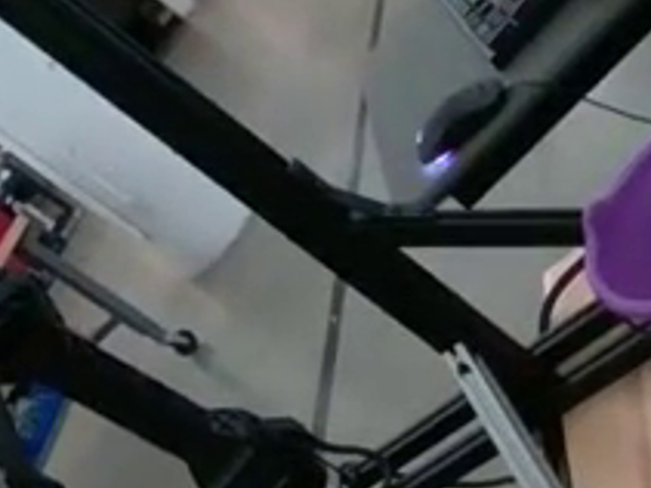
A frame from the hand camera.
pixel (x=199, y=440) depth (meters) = 0.9
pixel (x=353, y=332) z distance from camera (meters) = 3.3
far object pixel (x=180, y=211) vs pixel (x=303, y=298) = pixel (x=180, y=211)
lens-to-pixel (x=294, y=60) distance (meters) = 4.7
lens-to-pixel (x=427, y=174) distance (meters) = 1.1
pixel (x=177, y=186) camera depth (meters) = 4.6
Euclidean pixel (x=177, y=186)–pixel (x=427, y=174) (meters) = 3.6
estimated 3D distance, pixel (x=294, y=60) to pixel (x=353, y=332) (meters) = 1.8
